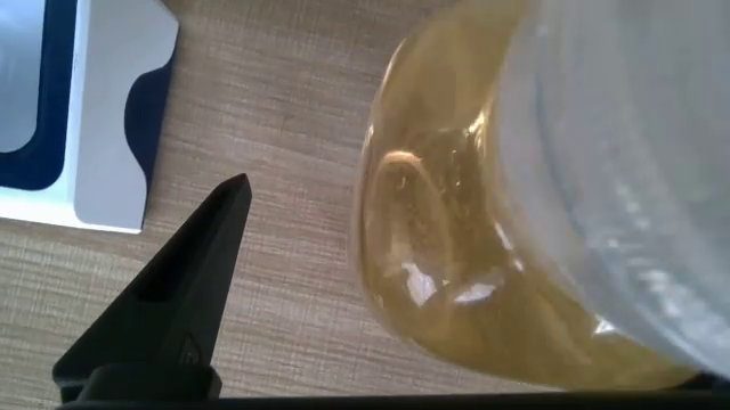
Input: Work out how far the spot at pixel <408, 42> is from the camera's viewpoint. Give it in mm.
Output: 209 mm.
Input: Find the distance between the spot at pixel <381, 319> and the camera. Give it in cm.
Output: 19.9 cm.
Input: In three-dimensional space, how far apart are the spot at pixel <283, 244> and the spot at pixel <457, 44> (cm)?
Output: 14.5 cm.
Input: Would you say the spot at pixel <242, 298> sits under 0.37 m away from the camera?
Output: Yes.
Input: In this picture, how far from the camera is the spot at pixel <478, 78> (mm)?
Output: 205 mm.
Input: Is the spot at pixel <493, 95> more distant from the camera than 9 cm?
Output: Yes.
